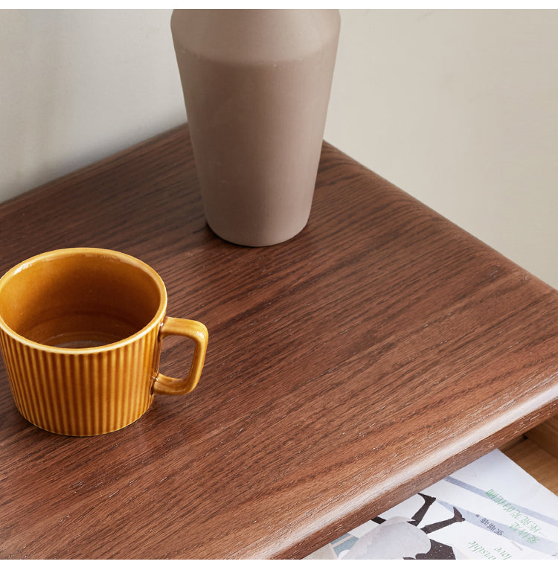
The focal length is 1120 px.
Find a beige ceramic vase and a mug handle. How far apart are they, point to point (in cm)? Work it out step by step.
Beige ceramic vase: at (256, 112), depth: about 72.9 cm
Mug handle: at (196, 360), depth: about 67.3 cm
Offset in the image plane: about 16.1 cm
Depth offset = 72.9 - 67.3 = 5.6 cm
Distance = sqrt(offset in the image plane^2 + depth offset^2) = sqrt(16.1^2 + 5.6^2) = 17.0 cm
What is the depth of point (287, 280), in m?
0.80
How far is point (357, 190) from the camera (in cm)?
89.1
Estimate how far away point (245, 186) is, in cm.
78.0
